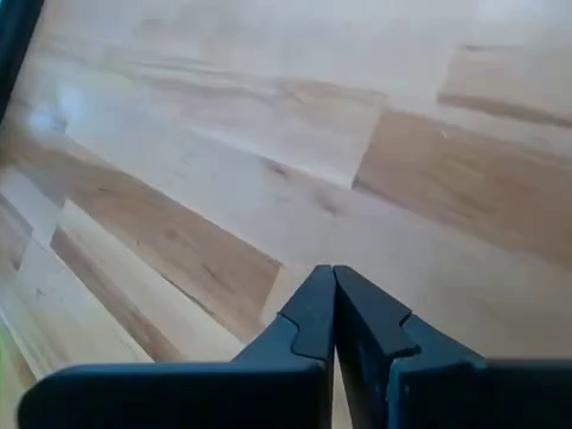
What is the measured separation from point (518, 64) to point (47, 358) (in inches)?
13.84

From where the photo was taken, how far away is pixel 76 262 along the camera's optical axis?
297mm

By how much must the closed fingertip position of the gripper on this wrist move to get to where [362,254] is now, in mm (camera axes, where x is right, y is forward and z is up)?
(17, 50, 2)

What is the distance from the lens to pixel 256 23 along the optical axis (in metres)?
0.225

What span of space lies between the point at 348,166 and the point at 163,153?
5.44 inches

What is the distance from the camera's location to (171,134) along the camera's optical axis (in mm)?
255

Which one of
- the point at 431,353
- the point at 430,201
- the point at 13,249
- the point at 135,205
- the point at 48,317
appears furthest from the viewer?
the point at 13,249

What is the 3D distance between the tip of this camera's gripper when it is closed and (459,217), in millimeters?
60

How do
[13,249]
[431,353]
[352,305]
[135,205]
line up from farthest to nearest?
[13,249] > [135,205] > [352,305] > [431,353]

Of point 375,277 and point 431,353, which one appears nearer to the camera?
point 431,353

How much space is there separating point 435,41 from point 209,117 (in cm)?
13.4

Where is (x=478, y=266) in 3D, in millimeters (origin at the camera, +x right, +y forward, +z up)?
(67, 132, -18)

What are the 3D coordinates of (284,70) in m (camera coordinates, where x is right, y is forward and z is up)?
(-0.001, 0.204, 0.076)

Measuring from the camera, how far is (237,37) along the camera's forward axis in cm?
23.2

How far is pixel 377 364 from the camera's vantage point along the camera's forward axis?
0.064 meters

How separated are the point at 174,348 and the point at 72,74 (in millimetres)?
290

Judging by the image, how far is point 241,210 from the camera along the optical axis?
0.672 feet

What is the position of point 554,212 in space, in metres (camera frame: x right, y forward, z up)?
(0.087, 0.121, 0.001)

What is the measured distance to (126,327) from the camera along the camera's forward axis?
0.806 feet

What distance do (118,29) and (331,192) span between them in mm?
267

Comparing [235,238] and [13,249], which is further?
[13,249]

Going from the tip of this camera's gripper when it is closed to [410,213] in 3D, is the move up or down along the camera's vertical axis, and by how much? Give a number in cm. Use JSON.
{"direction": "up", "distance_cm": 1.9}

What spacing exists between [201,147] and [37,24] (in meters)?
0.367

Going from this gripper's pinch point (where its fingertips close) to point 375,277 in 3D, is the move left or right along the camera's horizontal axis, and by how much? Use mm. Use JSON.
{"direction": "right", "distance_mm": 21}

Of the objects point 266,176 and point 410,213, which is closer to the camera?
point 410,213

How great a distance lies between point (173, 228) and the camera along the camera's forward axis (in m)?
0.236

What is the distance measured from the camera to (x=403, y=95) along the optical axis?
16.1 centimetres
